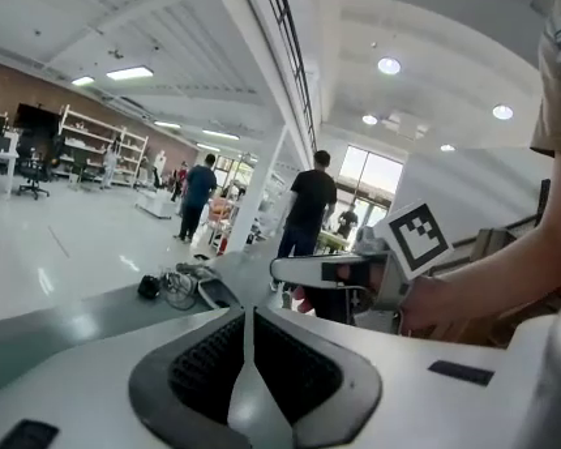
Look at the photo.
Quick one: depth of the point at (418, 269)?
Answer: 0.19 m
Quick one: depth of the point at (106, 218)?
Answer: 2.94 m
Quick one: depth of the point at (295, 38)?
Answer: 2.59 m
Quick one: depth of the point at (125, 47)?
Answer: 1.80 m
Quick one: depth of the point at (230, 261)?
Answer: 2.98 m
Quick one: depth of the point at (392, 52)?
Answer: 3.90 m
